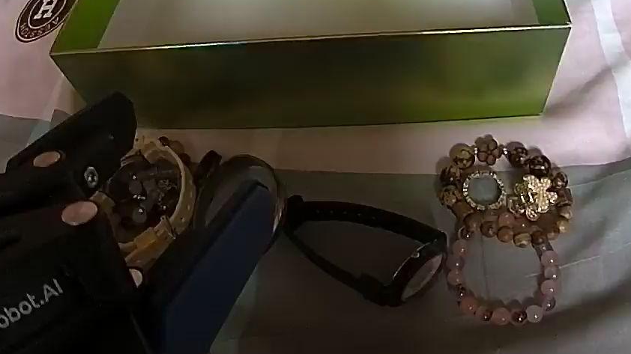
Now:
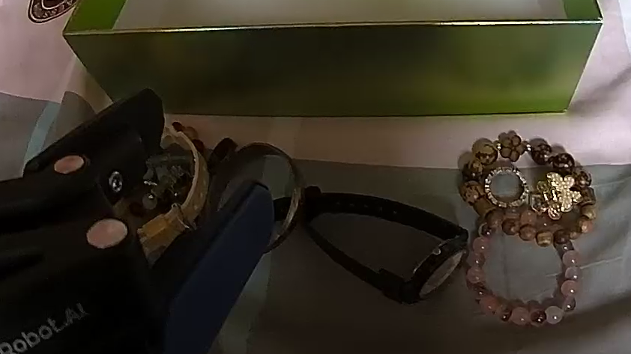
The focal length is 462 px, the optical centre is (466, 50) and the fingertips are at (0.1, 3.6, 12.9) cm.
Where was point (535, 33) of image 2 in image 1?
[508, 39]
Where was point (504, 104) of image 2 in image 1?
[480, 109]
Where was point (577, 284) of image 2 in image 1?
[556, 283]
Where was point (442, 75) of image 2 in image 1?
[419, 84]
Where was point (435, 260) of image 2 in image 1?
[414, 264]
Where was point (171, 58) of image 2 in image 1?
[156, 75]
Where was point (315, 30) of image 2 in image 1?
[295, 43]
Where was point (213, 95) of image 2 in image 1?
[198, 110]
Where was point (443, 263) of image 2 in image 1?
[422, 266]
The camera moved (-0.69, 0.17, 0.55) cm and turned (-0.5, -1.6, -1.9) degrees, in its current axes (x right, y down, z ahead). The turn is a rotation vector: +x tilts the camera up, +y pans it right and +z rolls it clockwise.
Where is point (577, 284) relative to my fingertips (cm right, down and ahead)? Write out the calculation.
Same point in image 1: (556, 283)
Lens distortion: too large to triangulate
Depth ~ 18.7 cm
Right of the camera ~ 5.0 cm
Down from the camera ~ 10.7 cm
From the fingertips = (right, down, depth) - fingertips = (5.0, 10.7, 18.7) - (0.1, 3.6, 12.9) = (4.9, 7.1, 5.8) cm
Between the fingers? no
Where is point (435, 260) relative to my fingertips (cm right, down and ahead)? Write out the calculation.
Same point in image 1: (414, 264)
Lens distortion: too large to triangulate
Depth ~ 18.5 cm
Right of the camera ~ -1.3 cm
Down from the camera ~ 9.1 cm
From the fingertips = (right, down, depth) - fingertips = (-1.3, 9.1, 18.5) - (0.1, 3.6, 12.9) = (-1.4, 5.5, 5.6) cm
Between the fingers? no
